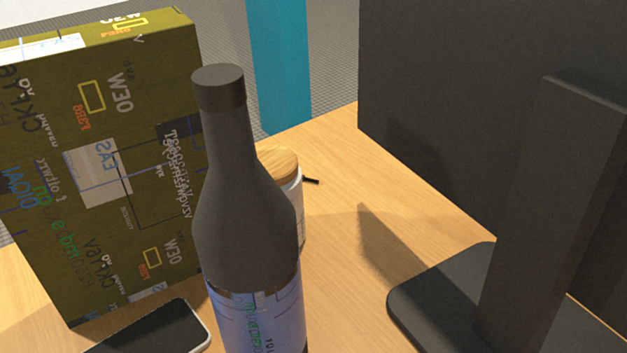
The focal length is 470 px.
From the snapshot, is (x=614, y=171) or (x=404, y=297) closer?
(x=614, y=171)

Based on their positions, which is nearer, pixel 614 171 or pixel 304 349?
pixel 614 171

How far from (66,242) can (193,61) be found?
8.15 inches

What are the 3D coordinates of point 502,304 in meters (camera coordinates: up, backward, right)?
(-0.110, -0.403, 0.163)

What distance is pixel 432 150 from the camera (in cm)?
46.0

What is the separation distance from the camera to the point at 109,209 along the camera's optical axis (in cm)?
44.0

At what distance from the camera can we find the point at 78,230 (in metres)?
0.435

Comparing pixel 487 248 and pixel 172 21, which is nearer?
pixel 172 21

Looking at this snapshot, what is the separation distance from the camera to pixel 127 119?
0.403 meters

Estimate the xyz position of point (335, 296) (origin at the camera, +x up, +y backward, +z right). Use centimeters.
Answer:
(-13.1, -51.0, 2.4)

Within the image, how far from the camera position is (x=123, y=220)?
0.453 m

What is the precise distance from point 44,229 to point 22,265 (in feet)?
0.642

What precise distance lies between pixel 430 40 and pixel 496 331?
26.8 cm

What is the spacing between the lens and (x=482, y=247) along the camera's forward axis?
543 millimetres

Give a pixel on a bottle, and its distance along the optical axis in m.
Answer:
(245, 227), 0.305 m

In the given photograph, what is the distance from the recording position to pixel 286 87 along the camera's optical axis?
212.9 centimetres

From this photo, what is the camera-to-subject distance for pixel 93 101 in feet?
1.248

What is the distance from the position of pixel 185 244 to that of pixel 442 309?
0.280 meters

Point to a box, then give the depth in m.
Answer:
(103, 158), 0.410 m
